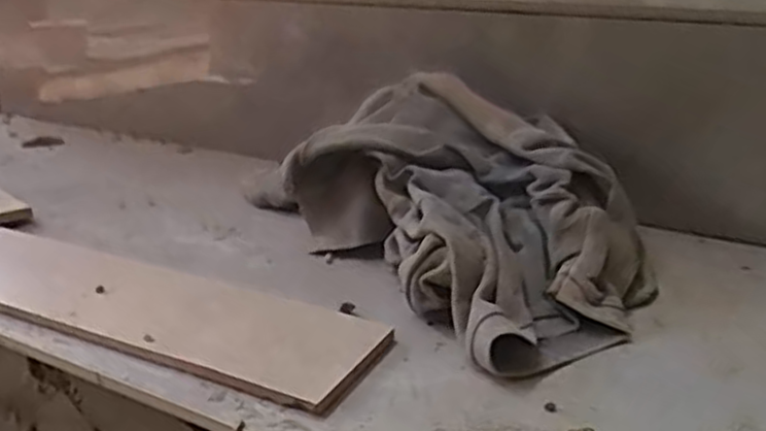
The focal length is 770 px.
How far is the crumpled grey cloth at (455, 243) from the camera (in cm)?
55.6
